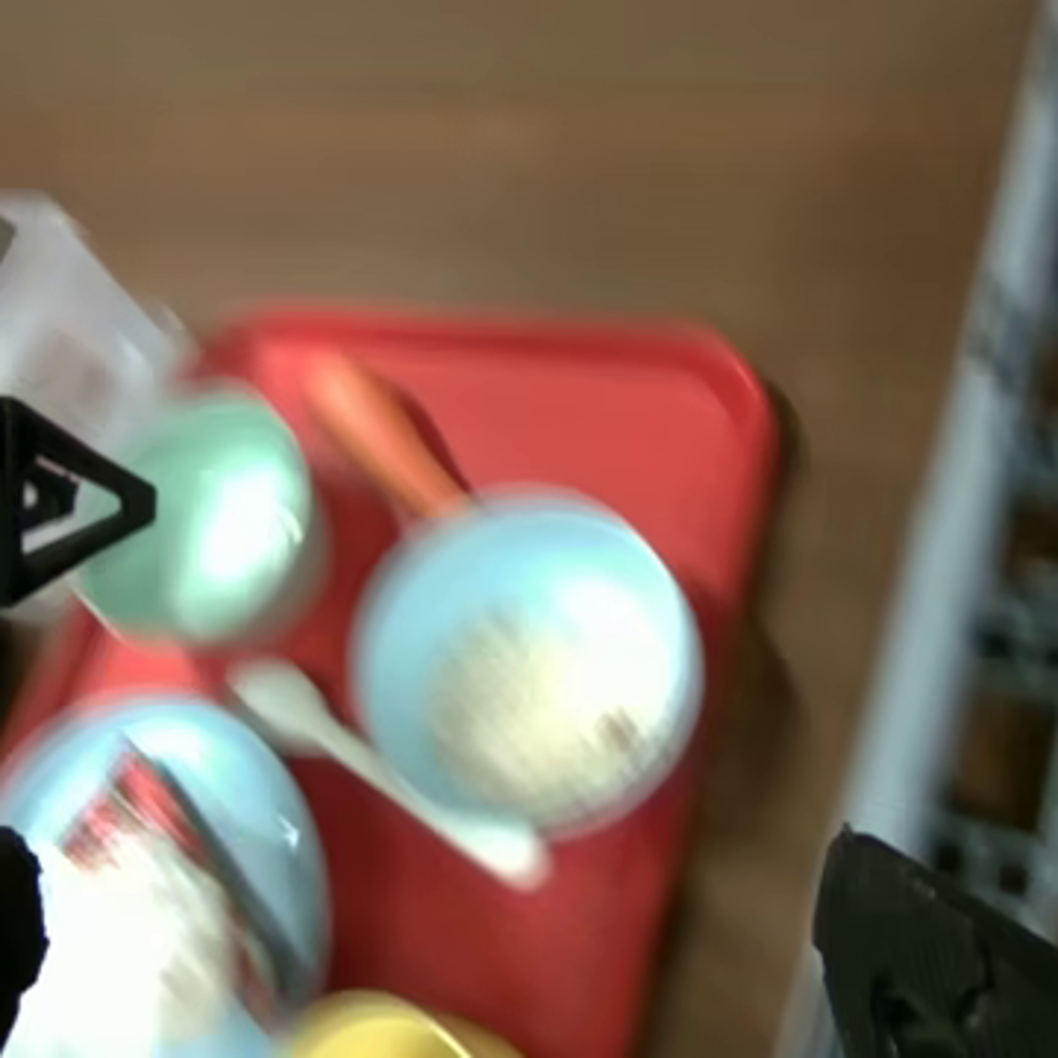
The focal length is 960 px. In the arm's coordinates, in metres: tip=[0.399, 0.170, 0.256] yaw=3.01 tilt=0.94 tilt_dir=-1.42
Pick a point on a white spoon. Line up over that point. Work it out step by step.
White spoon: pixel (274, 689)
Spot straight below the gripper: (708, 966)
Offset right in the image ~ -0.167 m
Offset up in the image ~ 0.109 m
Image right, in the arm's axes = (cos(yaw), sin(yaw)) = (cos(3.01), sin(3.01)) = (-0.991, 0.131)
Image up, in the arm's axes = (-sin(yaw), cos(yaw)) = (-0.131, -0.991)
Move = offset right * image right + offset up * image up = -0.167 * (-0.991, 0.131) + 0.109 * (-0.131, -0.991) = (0.151, -0.130) m
New position = tip + move = (0.399, 0.170) + (0.151, -0.130) = (0.550, 0.040) m
Distance to move = sqrt(0.151**2 + (-0.130)**2) = 0.199 m
Lined up to begin with (within 0.02 m)? 0.199 >= 0.02, so no
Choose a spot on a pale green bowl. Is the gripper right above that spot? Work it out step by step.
Pale green bowl: pixel (210, 577)
Spot straight below the gripper: (708, 966)
Offset right in the image ~ -0.202 m
Offset up in the image ~ 0.164 m
Image right, in the arm's axes = (cos(yaw), sin(yaw)) = (cos(3.01), sin(3.01)) = (-0.991, 0.131)
Image up, in the arm's axes = (-sin(yaw), cos(yaw)) = (-0.131, -0.991)
Move = offset right * image right + offset up * image up = -0.202 * (-0.991, 0.131) + 0.164 * (-0.131, -0.991) = (0.179, -0.189) m
New position = tip + move = (0.399, 0.170) + (0.179, -0.189) = (0.578, -0.019) m
Distance to move = sqrt(0.179**2 + (-0.189)**2) = 0.260 m
Lined up (within 0.02 m)? 0.260 >= 0.02, so no
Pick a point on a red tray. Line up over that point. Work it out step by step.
Red tray: pixel (621, 412)
Spot straight below the gripper: (708, 966)
Offset right in the image ~ -0.010 m
Offset up in the image ~ 0.216 m
Image right, in the arm's axes = (cos(yaw), sin(yaw)) = (cos(3.01), sin(3.01)) = (-0.991, 0.131)
Image up, in the arm's axes = (-sin(yaw), cos(yaw)) = (-0.131, -0.991)
Move = offset right * image right + offset up * image up = -0.010 * (-0.991, 0.131) + 0.216 * (-0.131, -0.991) = (-0.018, -0.215) m
New position = tip + move = (0.399, 0.170) + (-0.018, -0.215) = (0.381, -0.045) m
Distance to move = sqrt((-0.018)**2 + (-0.215)**2) = 0.216 m
Lined up to begin with (within 0.02 m)? 0.216 >= 0.02, so no
